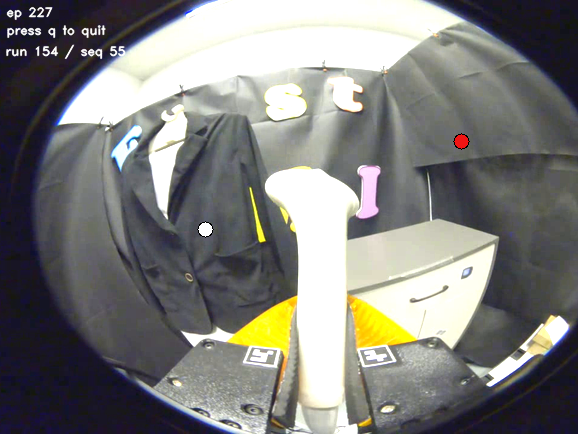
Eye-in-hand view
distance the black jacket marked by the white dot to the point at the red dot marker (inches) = 35
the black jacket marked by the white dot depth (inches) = 15
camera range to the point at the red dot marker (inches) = 18
